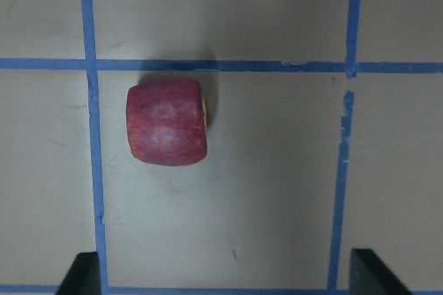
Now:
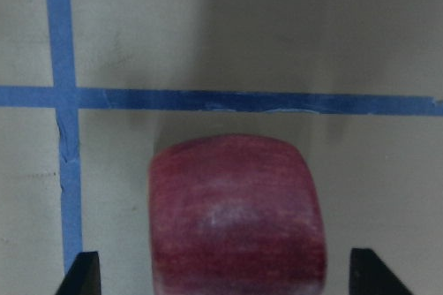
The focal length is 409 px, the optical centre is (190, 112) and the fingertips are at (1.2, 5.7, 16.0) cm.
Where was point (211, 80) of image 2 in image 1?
[163, 54]
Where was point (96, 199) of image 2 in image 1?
[107, 120]
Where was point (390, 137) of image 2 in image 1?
[260, 84]
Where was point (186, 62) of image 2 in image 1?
[149, 45]
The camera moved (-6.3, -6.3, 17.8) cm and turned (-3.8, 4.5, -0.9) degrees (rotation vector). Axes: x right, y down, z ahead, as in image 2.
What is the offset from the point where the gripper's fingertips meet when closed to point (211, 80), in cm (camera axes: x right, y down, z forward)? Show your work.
Same point in image 1: (163, 54)
Lens distortion: small
Without the rotation = (163, 54) rotated by (3.8, -4.5, 0.9) degrees = (131, 25)
Shift in x = 131 − 211 = -80 px
Pixels from centre = 131 − 190 = -59 px
Depth = (focal length × move right − pixels from centre × move ahead) / shift = (409 × (-6.3) − (-59) × 17.8) / (-80) = (-2576.7 − (-1050.2)) / (-80) = -1526.5 / (-80) = 19.1 cm
Right of the camera = (x − centre x) × depth / focal length = (211 − 190) × 19.1 / 409 = 1.0 cm
Down from the camera = (y − centre y) × depth / focal length = (80 − 112) × 19.1 / 409 = -1.5 cm
Offset = (right, down, depth) − fingertips = (1.0, -1.5, 19.1) − (1.2, 5.7, 16.0) = (-0.2, -7.2, 3.1) cm
Would the fingertips close on that exact spot? no
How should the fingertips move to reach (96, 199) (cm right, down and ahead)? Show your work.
Same point in image 1: (107, 120)
Lens distortion: small
Without the rotation = (107, 120) rotated by (3.8, -4.5, 0.9) degrees = (73, 91)
Shift in y = 91 − 199 = -108 px
Pixels from centre = 91 − 112 = -21 px
Depth = (focal length × move down − pixels from centre × move ahead) / shift = (409 × (-6.3) − (-21) × 17.8) / (-108) = (-2576.7 − (-373.8)) / (-108) = -2202.9 / (-108) = 20.4 cm
Right of the camera = (x − centre x) × depth / focal length = (96 − 190) × 20.4 / 409 = -4.7 cm
Down from the camera = (y − centre y) × depth / focal length = (199 − 112) × 20.4 / 409 = 4.3 cm
Offset = (right, down, depth) − fingertips = (-4.7, 4.3, 20.4) − (1.2, 5.7, 16.0) = (-5.9, -1.4, 4.4) cm
Would the fingertips close on that exact spot? no
